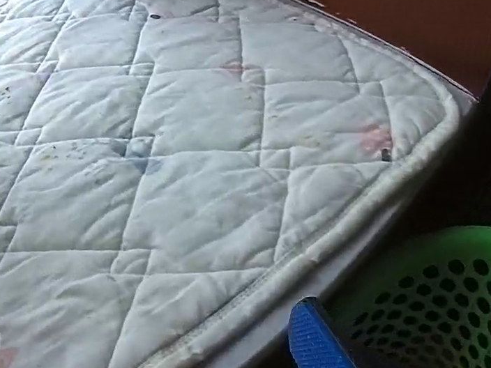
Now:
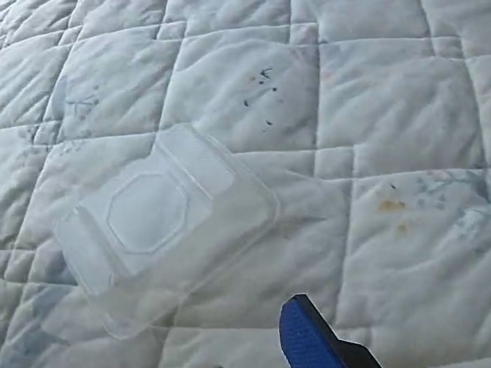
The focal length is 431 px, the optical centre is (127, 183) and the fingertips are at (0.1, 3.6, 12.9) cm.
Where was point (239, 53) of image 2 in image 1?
[0, 78]
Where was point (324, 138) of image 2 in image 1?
[27, 123]
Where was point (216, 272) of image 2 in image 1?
out of view
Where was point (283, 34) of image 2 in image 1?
[34, 67]
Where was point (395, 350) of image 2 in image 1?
[25, 239]
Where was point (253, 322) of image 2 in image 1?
out of view
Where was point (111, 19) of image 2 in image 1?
out of view
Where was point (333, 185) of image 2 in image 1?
[21, 148]
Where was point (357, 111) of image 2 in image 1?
[50, 107]
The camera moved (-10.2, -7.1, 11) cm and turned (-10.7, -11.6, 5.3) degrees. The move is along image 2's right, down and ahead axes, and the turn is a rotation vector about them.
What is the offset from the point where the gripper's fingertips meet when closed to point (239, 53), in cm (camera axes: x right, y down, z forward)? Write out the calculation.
Same point in image 1: (0, 78)
Lens distortion: too large to triangulate
Depth by eye ≈ 21.0 cm
Right of the camera ≈ 5.8 cm
Down from the camera ≈ -6.7 cm
From the fingertips = (right, down, depth) - fingertips = (5.8, -6.7, 21.0) - (0.1, 3.6, 12.9) = (5.7, -10.3, 8.1) cm
Is that point where the fingertips would close? no
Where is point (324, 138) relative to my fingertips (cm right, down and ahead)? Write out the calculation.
Same point in image 1: (27, 123)
Lens distortion: too large to triangulate
Depth by eye ≈ 17.0 cm
Right of the camera ≈ 8.4 cm
Down from the camera ≈ -1.9 cm
From the fingertips = (right, down, depth) - fingertips = (8.4, -1.9, 17.0) - (0.1, 3.6, 12.9) = (8.3, -5.5, 4.1) cm
Is that point where the fingertips would close? no
